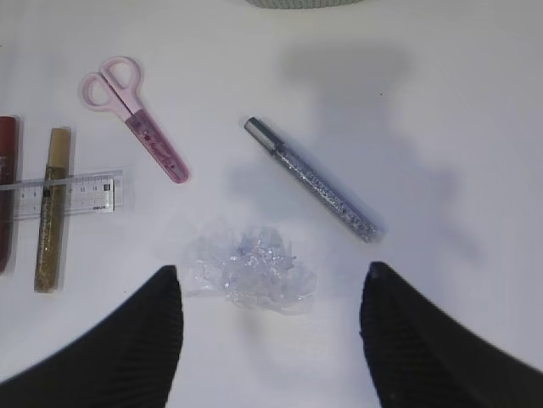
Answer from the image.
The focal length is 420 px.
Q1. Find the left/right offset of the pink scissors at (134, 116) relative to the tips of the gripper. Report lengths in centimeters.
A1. left: 10.5

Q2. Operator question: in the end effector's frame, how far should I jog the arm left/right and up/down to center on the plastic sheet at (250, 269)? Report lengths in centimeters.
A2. left: 1.1, then down: 11.2

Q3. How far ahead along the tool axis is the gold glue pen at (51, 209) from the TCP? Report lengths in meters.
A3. 0.198

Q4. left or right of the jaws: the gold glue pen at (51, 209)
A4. left

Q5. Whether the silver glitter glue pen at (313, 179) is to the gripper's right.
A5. yes

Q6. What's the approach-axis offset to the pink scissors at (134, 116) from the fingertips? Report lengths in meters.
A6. 0.236

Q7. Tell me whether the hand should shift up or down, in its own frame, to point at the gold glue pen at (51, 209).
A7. down

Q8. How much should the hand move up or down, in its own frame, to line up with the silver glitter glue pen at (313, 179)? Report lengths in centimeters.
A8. down: 4.7

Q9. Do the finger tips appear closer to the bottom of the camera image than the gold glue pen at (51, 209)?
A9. yes

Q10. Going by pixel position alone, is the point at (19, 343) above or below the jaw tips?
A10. below

